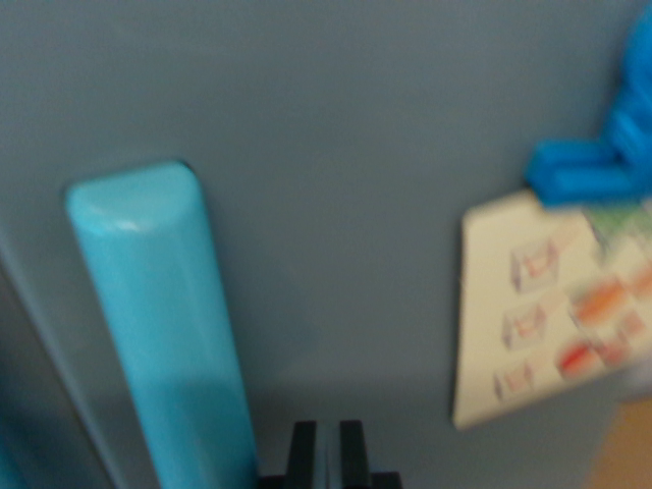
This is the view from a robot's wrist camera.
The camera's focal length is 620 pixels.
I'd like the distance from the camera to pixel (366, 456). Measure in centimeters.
Approximately 12.6 cm.
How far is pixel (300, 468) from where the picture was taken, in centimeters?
Approximately 12.3 cm.
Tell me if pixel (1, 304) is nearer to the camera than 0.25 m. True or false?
True.
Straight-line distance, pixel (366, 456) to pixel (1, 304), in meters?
Approximately 0.078 m.
